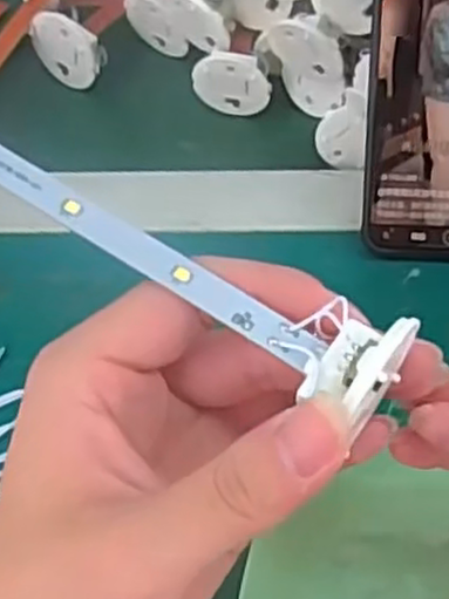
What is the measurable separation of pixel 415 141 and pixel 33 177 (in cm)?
19.0

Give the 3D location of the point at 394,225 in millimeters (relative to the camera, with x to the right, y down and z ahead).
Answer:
(75, -32, 371)

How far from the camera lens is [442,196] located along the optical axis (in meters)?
0.364

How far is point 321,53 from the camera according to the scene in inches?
16.16

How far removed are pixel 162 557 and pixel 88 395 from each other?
0.152ft

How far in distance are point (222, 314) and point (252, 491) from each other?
47mm

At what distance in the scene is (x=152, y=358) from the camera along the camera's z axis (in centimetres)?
20.7

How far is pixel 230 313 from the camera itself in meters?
0.201

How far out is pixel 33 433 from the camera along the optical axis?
0.207m

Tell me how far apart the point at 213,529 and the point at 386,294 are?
216 mm

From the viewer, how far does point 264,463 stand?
0.172 metres

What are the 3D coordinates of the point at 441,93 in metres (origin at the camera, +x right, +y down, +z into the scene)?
(0.089, -0.083, 0.353)

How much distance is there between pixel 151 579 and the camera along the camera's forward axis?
17.2 cm

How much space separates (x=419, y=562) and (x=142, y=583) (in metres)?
0.161

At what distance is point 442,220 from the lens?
367 millimetres

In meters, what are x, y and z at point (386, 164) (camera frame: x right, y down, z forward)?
(0.069, -0.056, 0.365)

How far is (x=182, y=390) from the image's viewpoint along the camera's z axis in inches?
8.86
